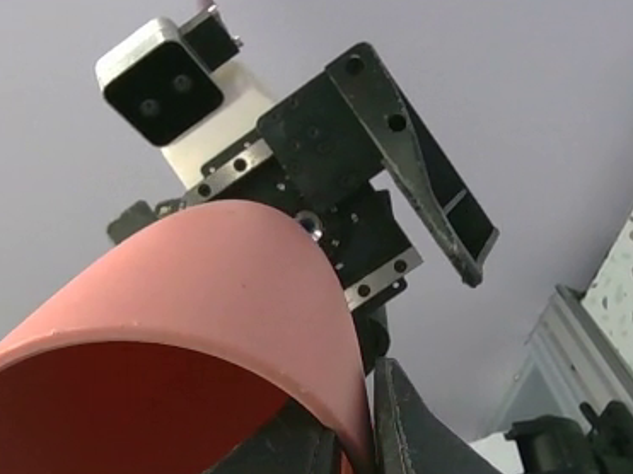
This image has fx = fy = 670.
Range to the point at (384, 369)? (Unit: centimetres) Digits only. 12.7
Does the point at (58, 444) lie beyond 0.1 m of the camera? Yep.
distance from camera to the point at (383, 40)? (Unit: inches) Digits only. 26.6
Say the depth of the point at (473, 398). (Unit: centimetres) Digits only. 91.5
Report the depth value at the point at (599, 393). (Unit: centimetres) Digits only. 70.7
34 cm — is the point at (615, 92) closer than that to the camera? Nope.
